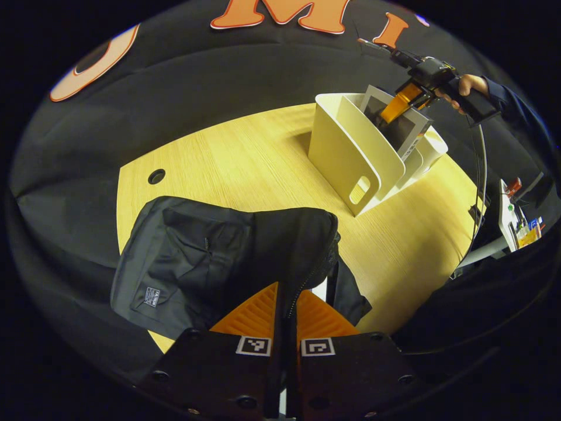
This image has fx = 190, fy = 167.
Need the closer of the white bookshelf near (x=347, y=155) and the wooden table near (x=239, y=152) to the camera. Use a full sentence.
Of the wooden table near (x=239, y=152) and the white bookshelf near (x=347, y=155), the one nearer the lens is the white bookshelf.

Taking the black schoolbag near (x=204, y=263) as the reference, how far behind it is the spot at (x=416, y=262) in depth in centimetres? Use a full sentence.
The depth offset of the spot at (x=416, y=262) relative to the black schoolbag near (x=204, y=263) is 4.3cm.

Now find how far the white bookshelf near (x=347, y=155) is from the wooden table near (x=239, y=152). (Unit: centimetres) Use a full sentence.
Measured in 3D, the distance from the wooden table near (x=239, y=152) to the white bookshelf near (x=347, y=155) is 29.0cm.

Estimate the distance from the camera to the book near (x=408, y=131). (Unit: centimetres) Use a full sentence.
In this image, the depth of the book near (x=408, y=131) is roughly 27.5cm.

What's the distance between the book near (x=408, y=131) and the black schoolbag near (x=204, y=263) in centimetres? Use a full sentence.
Measured in 3D, the distance from the book near (x=408, y=131) to the black schoolbag near (x=204, y=263) is 47.3cm.

Need depth of the spot at (x=408, y=292) from the camera. (Unit: centimetres) Use a full sentence.
The camera's distance to the spot at (x=408, y=292) comes out to 29.7cm.

Relative to the camera, is the spot at (x=131, y=186) farther off than the spot at (x=151, y=226)? Reply YES or NO.
YES

how far is the spot at (x=386, y=273) from the spot at (x=131, y=186) in real life
(Unit: centimetres) Use a full sentence.
A string stretched from the spot at (x=131, y=186) to the spot at (x=386, y=273) would measure 71.2cm.

